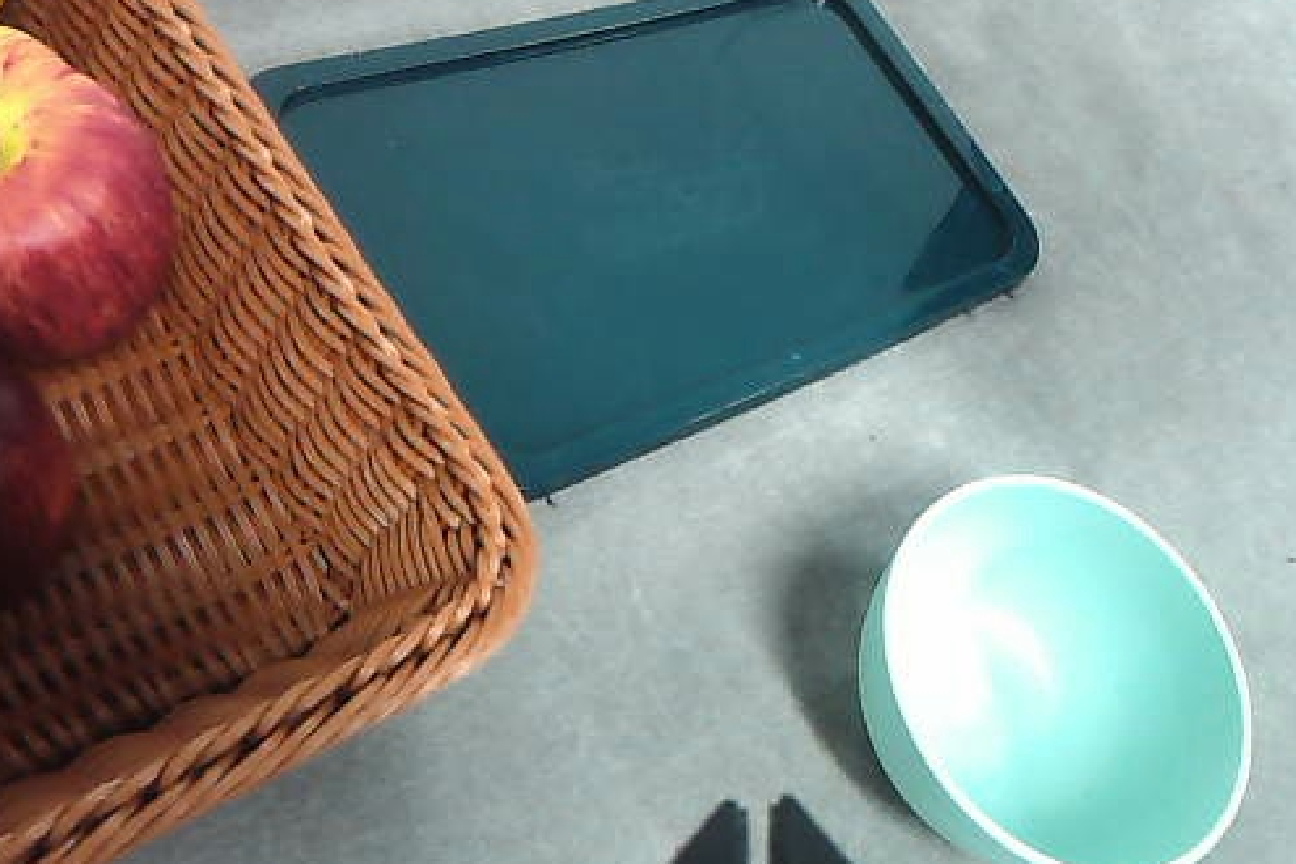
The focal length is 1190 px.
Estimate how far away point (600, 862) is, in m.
0.319
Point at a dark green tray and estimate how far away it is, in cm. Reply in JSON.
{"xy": [650, 213], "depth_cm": 41.6}
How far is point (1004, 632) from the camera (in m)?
0.404
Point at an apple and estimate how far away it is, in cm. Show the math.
Location: (40, 221)
Endpoints: (39, 43), (39, 360)
Span in pixels = 360 − 43 = 317 px
Real span ≈ 7.1 cm
Depth = focal length × real span / span in pixels = 1190 × 7.1 / 317 = 26.7 cm
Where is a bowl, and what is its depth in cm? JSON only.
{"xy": [1051, 679], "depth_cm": 40.4}
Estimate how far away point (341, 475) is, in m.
0.305
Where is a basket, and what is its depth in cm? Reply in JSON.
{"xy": [307, 548], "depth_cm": 31.6}
